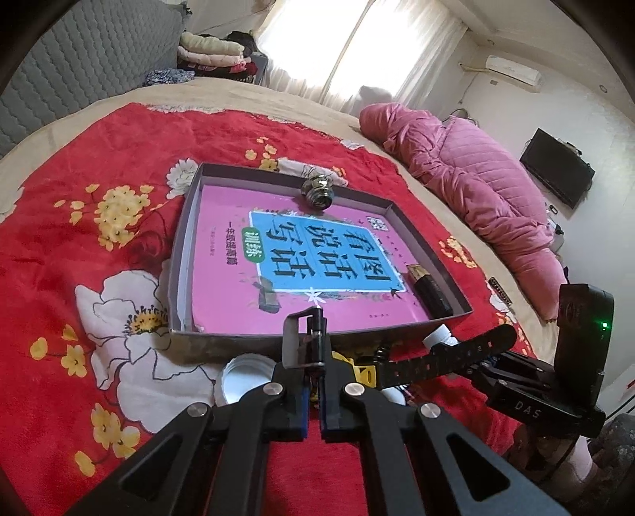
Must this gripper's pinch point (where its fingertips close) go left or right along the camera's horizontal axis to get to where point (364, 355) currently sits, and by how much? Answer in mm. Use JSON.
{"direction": "right", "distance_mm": 43}

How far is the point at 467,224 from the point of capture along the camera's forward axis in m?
0.719

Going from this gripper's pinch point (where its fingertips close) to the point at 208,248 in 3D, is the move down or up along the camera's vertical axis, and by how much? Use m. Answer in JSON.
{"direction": "up", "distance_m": 0.061}

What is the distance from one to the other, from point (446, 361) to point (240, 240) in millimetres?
206

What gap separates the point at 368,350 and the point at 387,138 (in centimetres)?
104.8

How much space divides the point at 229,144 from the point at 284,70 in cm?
260.7

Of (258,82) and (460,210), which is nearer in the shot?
(460,210)

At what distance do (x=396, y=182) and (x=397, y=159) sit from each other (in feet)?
1.518

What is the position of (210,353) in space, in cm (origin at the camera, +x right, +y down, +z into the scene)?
(-6.4, 4.7, 13.7)

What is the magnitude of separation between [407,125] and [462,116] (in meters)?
2.650

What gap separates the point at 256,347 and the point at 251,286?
65mm

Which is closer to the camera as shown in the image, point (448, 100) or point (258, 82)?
point (258, 82)

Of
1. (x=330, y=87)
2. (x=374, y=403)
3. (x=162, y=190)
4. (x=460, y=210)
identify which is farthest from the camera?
(x=330, y=87)

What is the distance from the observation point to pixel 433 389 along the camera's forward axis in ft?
0.650

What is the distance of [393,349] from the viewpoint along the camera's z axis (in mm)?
220

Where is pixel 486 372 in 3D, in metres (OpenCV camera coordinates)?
(0.126, 0.070, 0.136)

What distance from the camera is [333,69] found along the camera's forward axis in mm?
1947

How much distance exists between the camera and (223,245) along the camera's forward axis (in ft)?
0.702

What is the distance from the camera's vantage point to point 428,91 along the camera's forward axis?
2.236m

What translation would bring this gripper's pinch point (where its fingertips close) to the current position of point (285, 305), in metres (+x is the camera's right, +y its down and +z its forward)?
(-0.024, -0.012, 0.066)

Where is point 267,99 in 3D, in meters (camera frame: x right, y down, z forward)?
(-0.232, -0.873, 0.943)

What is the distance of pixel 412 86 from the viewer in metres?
2.206

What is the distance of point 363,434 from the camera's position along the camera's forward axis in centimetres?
6.2

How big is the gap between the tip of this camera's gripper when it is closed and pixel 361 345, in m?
0.074

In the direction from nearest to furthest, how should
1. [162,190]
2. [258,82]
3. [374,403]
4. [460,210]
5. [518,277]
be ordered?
[374,403]
[162,190]
[518,277]
[460,210]
[258,82]

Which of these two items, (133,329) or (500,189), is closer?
(133,329)

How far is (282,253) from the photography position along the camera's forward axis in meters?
0.239
